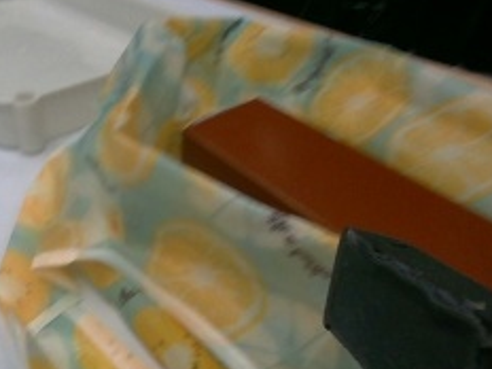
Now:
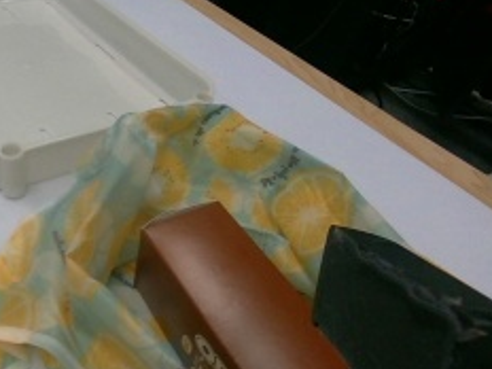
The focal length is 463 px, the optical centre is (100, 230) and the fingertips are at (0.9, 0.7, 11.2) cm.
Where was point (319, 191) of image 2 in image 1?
[363, 76]
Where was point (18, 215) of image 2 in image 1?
[39, 162]
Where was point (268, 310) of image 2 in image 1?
[345, 176]
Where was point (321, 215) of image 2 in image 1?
[370, 98]
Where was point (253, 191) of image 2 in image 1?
[287, 102]
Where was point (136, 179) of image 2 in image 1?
[169, 73]
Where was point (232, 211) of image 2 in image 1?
[273, 106]
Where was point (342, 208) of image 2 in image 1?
[394, 82]
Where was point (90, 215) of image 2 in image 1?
[129, 98]
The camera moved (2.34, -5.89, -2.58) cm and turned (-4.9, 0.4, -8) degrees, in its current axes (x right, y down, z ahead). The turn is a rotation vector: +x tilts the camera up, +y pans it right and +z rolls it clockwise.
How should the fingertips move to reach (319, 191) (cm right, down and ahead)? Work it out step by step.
Match in image 1: (363, 76)
Lens distortion: small
Without the rotation = (363, 76) rotated by (4.9, -0.4, 8) degrees = (388, 71)
Parallax in y = 71 - 191 = -120 px
Pixels from centre = 71 - 230 = -159 px
Depth = (focal length × move down - pixels from centre × move ahead) / parallax = (463 × (-5.89) - (-159) × (-2.58)) / (-120) = (-2727.07 - 410.22) / (-120) = -3137.29 / (-120) = 26.1 cm
Right of the camera = (x - centre x) × depth / focal length = (319 - 100) × 26.1 / 463 = 12.3 cm
Down from the camera = (y - centre y) × depth / focal length = (191 - 230) × 26.1 / 463 = -2.2 cm
Offset = (right, down, depth) - fingertips = (12.3, -2.2, 26.1) - (0.9, 0.7, 11.2) = (11.4, -2.9, 14.9) cm
Is that point where the fingertips would close? no
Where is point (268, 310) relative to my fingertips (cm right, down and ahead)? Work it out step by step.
Match in image 1: (345, 176)
Lens distortion: small
Without the rotation = (345, 176) rotated by (4.9, -0.4, 8) degrees = (351, 171)
Parallax in y = 171 - 310 = -139 px
Pixels from centre = 171 - 230 = -59 px
Depth = (focal length × move down - pixels from centre × move ahead) / parallax = (463 × (-5.89) - (-59) × (-2.58)) / (-139) = (-2727.07 - 152.22) / (-139) = -2879.29 / (-139) = 20.7 cm
Right of the camera = (x - centre x) × depth / focal length = (268 - 100) × 20.7 / 463 = 7.5 cm
Down from the camera = (y - centre y) × depth / focal length = (310 - 230) × 20.7 / 463 = 3.6 cm
Offset = (right, down, depth) - fingertips = (7.5, 3.6, 20.7) - (0.9, 0.7, 11.2) = (6.6, 2.9, 9.5) cm
Is that point where the fingertips would close? no
